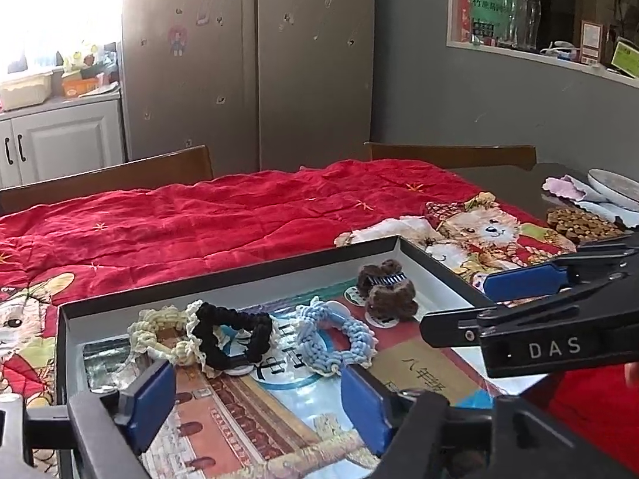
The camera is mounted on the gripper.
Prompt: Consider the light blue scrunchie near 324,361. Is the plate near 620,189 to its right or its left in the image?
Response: right

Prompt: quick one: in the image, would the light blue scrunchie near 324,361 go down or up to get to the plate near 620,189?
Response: up

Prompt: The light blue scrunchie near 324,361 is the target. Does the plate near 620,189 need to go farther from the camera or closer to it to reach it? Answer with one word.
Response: closer

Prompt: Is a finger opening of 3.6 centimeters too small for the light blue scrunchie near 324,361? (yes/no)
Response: yes

